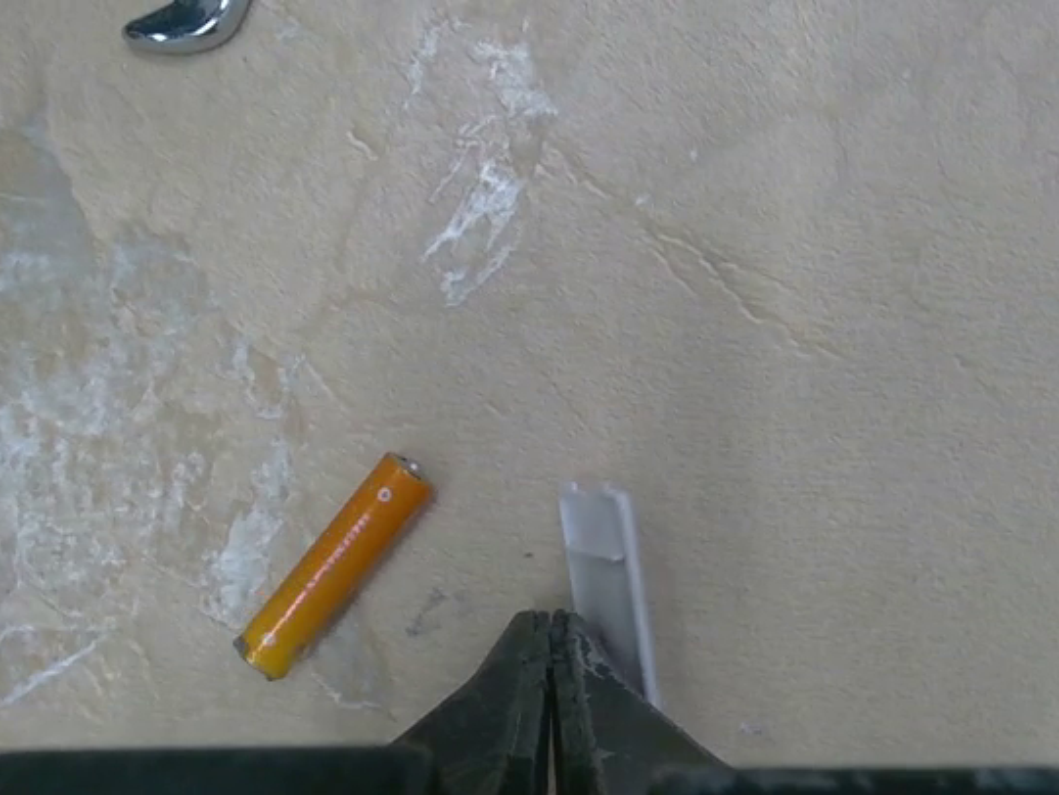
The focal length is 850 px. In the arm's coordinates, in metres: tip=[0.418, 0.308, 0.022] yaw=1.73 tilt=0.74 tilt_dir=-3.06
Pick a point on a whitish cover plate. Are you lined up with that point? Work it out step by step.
Whitish cover plate: at (605, 568)
Going straight down, the gripper lands at: (549, 624)
Gap right in the picture ≈ 0.011 m
Gap up in the picture ≈ 0.010 m
Picture right, in the arm's axes = (cos(yaw), sin(yaw)) = (cos(1.73), sin(1.73)) = (-0.159, 0.987)
Picture up, in the arm's axes = (-sin(yaw), cos(yaw)) = (-0.987, -0.159)
Move = gap right * picture right + gap up * picture up = 0.011 * (-0.159, 0.987) + 0.010 * (-0.987, -0.159) = (-0.012, 0.009) m
New position = tip + move = (0.418, 0.308) + (-0.012, 0.009) = (0.406, 0.317) m
Distance to move = sqrt((-0.012)^2 + 0.009^2) = 0.015 m
Lined up (within 0.02 m)? 0.015 < 0.02, so yes
